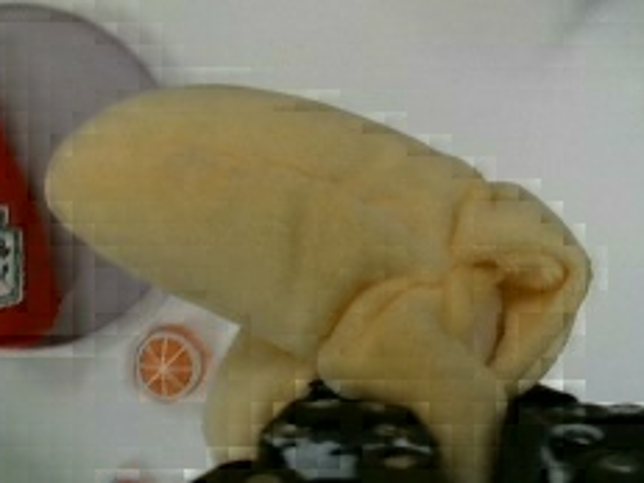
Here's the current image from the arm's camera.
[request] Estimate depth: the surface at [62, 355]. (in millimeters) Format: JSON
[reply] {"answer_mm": 582}
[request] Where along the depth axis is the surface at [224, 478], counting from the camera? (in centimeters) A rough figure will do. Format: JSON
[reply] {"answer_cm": 11}
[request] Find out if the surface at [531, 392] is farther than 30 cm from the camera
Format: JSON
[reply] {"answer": false}
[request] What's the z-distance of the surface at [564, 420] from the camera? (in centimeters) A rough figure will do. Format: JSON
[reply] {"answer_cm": 14}
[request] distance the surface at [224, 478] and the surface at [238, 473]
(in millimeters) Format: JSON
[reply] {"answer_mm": 3}
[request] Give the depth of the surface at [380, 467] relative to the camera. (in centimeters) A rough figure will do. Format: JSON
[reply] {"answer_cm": 11}
